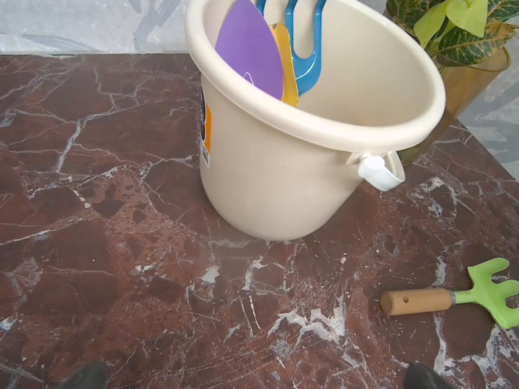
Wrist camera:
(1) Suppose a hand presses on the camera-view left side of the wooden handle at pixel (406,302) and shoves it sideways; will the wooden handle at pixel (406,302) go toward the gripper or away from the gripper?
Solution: Away from the gripper
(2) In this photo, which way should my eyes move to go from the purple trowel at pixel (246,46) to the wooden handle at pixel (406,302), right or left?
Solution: Right
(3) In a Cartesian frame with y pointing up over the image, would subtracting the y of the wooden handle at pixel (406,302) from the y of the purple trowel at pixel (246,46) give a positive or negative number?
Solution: Positive
